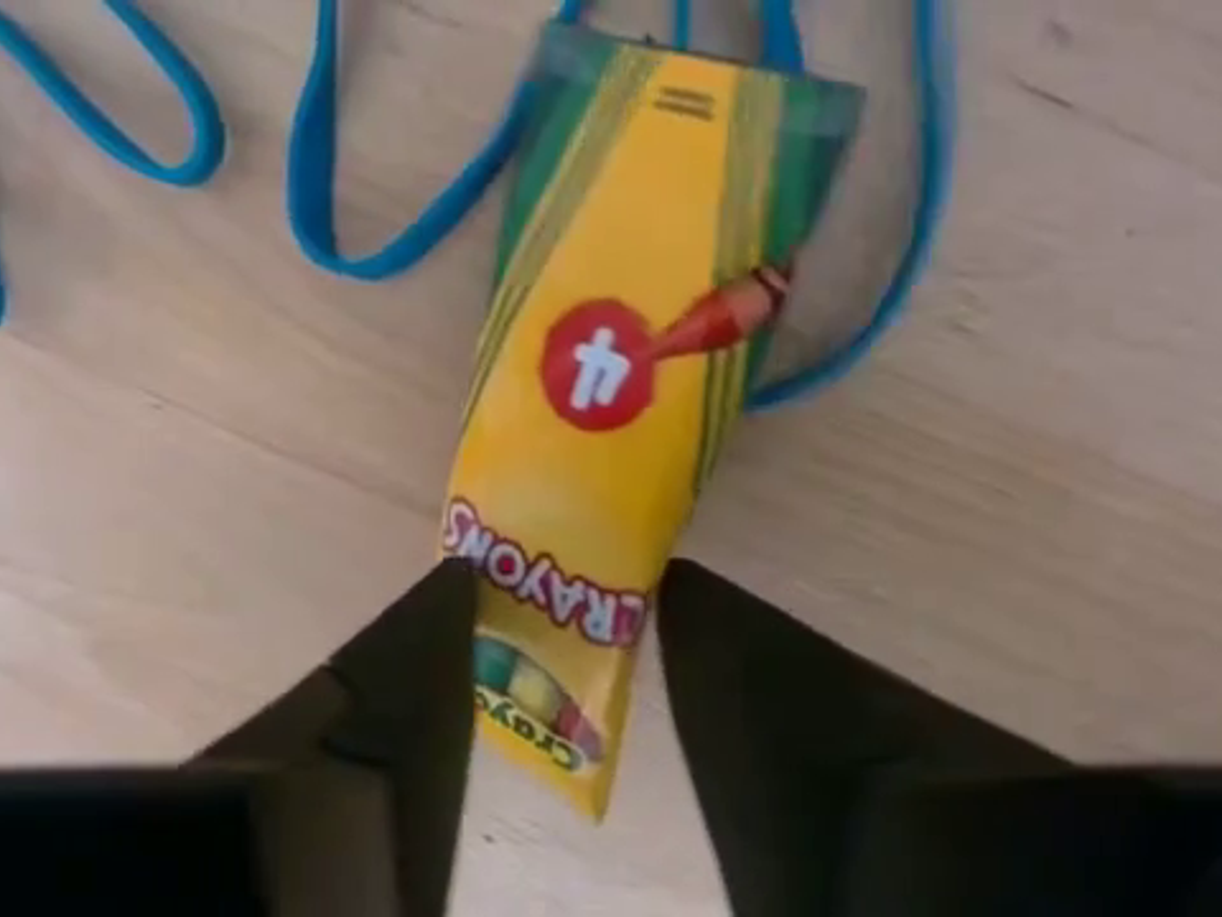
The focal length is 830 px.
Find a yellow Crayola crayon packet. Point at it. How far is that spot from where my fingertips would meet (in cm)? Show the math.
Where the fingertips would meet: at (582, 597), depth ≈ 10.9 cm
Yellow Crayola crayon packet: at (688, 143), depth ≈ 8.7 cm
Ahead = object depth - fingertip depth = 8.7 - 10.9 = -2.2 cm
Right of the fingertips ≈ 0.9 cm
Down from the fingertips ≈ -5.2 cm
Distance = sqrt(ahead^2 + right^2 + down^2) = sqrt((-2.2)^2 + 0.9^2 + (-5.2)^2) = 5.7 cm
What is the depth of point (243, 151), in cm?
11.7
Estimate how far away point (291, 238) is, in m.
0.120
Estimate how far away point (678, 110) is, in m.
0.087
